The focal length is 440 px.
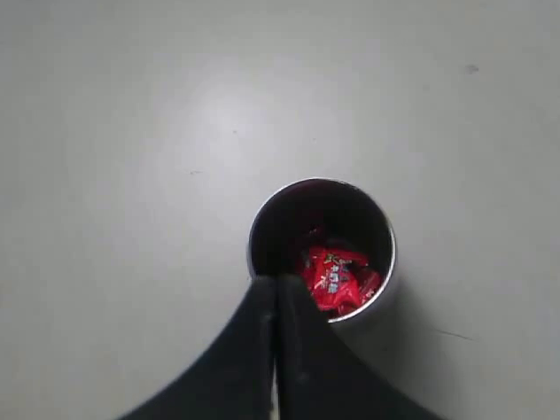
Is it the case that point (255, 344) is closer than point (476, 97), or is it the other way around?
point (255, 344)

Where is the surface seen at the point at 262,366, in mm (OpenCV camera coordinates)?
(-3, 26, 75)

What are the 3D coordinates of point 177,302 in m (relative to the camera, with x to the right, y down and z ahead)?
(-0.064, 0.057, 0.275)

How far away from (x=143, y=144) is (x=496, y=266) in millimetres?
248

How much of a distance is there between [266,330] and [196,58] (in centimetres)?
29.9

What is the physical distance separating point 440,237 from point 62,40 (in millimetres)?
347

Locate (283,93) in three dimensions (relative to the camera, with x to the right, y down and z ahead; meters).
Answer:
(0.002, -0.085, 0.317)

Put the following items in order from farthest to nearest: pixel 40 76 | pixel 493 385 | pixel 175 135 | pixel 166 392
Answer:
pixel 40 76 > pixel 175 135 > pixel 493 385 > pixel 166 392

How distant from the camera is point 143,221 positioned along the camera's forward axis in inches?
11.76

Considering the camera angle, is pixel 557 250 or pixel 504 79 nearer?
pixel 557 250

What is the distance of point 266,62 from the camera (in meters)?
0.329

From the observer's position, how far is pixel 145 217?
0.983 ft

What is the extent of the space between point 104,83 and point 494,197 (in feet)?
0.980

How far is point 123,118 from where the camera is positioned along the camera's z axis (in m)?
0.334

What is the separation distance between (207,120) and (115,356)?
0.169 m

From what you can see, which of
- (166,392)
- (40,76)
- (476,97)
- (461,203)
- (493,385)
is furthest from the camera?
(40,76)

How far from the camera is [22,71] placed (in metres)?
0.371

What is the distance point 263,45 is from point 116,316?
0.222 metres

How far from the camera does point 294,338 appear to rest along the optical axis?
0.085 meters

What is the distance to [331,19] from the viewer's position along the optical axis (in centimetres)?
33.3

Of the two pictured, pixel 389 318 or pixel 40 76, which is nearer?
pixel 389 318

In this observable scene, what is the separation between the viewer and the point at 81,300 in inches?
11.27

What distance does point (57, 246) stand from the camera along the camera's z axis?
304mm
